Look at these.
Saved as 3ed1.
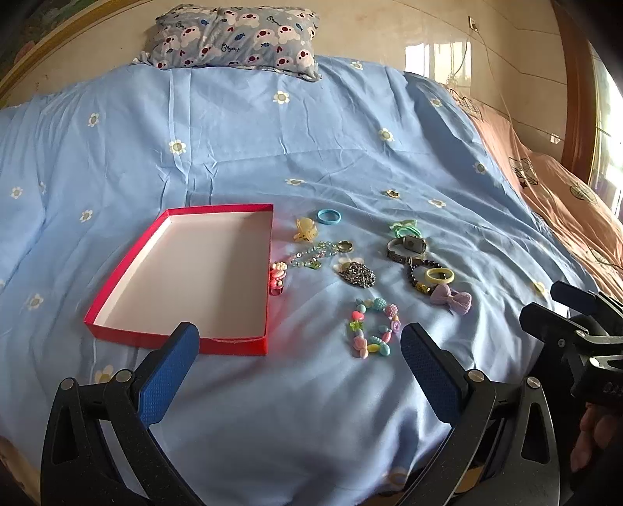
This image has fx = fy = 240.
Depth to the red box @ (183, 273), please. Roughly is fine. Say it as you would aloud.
three hundred millimetres
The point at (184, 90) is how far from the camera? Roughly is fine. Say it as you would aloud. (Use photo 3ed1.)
four hundred ninety-eight millimetres
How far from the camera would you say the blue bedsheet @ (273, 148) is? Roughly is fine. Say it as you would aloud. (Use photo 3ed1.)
five hundred ninety-seven millimetres
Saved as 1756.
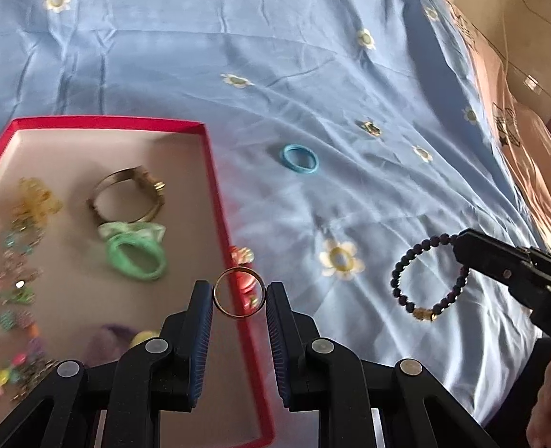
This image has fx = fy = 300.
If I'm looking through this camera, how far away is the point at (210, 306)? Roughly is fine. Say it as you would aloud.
one hundred seven millimetres
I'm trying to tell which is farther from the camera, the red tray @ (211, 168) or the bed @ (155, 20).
the bed
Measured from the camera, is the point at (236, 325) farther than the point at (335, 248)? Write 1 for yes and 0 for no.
0
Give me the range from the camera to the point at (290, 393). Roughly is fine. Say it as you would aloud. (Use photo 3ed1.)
one hundred sixty-seven millimetres
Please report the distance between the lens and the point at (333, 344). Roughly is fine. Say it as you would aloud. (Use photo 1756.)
eighty-three millimetres
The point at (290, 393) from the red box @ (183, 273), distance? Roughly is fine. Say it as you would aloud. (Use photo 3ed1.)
two hundred eighteen millimetres
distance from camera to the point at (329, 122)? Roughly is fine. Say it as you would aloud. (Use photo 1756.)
four hundred four millimetres
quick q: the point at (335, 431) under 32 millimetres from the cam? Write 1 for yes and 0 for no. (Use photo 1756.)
0
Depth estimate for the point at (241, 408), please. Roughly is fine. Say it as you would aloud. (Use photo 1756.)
one hundred fifty millimetres
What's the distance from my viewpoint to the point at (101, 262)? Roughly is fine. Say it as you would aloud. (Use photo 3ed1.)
three hundred twenty-three millimetres
